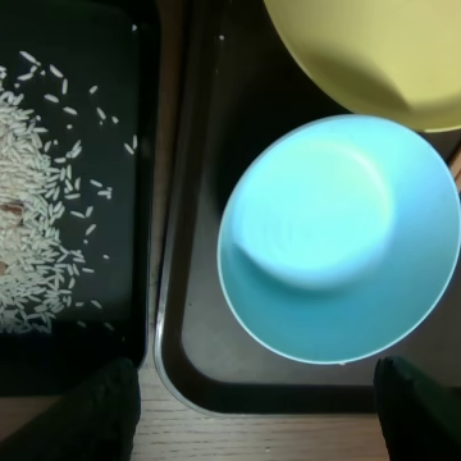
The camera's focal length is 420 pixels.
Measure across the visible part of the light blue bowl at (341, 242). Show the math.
Actual size ≈ 12.0 cm
Opposite edges: (248, 331), (431, 147)
Apparent size = √((431 - 248)² + (331 - 147)²) = 260 px
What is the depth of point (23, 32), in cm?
18.4
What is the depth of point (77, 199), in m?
0.208
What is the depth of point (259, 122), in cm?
21.6
